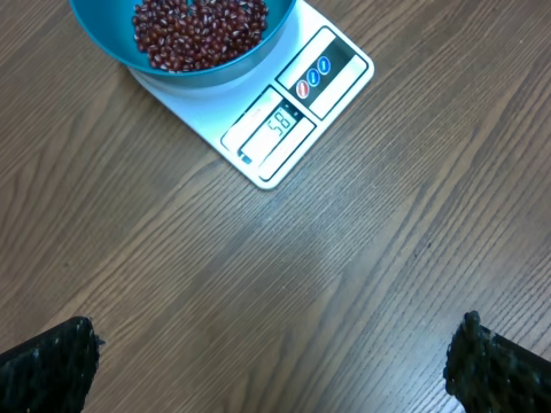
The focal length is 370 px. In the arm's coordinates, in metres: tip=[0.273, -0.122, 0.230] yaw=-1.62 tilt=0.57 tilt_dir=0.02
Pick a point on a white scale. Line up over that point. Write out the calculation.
White scale: at (261, 116)
Going straight down, the gripper lands at: (288, 277)
Offset right in the picture ≈ -0.025 m
Offset up in the picture ≈ 0.138 m
Picture right, in the arm's axes = (cos(yaw), sin(yaw)) = (cos(-1.62), sin(-1.62)) = (-0.049, -0.999)
Picture up, in the arm's axes = (-sin(yaw), cos(yaw)) = (0.999, -0.049)
Move = offset right × picture right + offset up × picture up = -0.025 × (-0.049, -0.999) + 0.138 × (0.999, -0.049) = (0.139, 0.018) m
Target = tip + move = (0.273, -0.122) + (0.139, 0.018) = (0.412, -0.104) m
Distance to move = √(0.139² + 0.018²) = 0.140 m
Lined up already (within 0.02 m)? 0.140 ≥ 0.02, so no
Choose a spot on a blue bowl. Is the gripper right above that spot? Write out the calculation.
Blue bowl: at (108, 34)
Going straight down, the gripper lands at: (288, 277)
Offset right in the picture ≈ -0.135 m
Offset up in the picture ≈ 0.182 m
Picture right, in the arm's axes = (cos(yaw), sin(yaw)) = (cos(-1.62), sin(-1.62)) = (-0.049, -0.999)
Picture up, in the arm's axes = (-sin(yaw), cos(yaw)) = (0.999, -0.049)
Move = offset right × picture right + offset up × picture up = -0.135 × (-0.049, -0.999) + 0.182 × (0.999, -0.049) = (0.188, 0.126) m
Target = tip + move = (0.273, -0.122) + (0.188, 0.126) = (0.461, 0.004) m
Distance to move = √(0.188² + 0.126²) = 0.226 m
Lined up (within 0.02 m)? 0.226 ≥ 0.02, so no
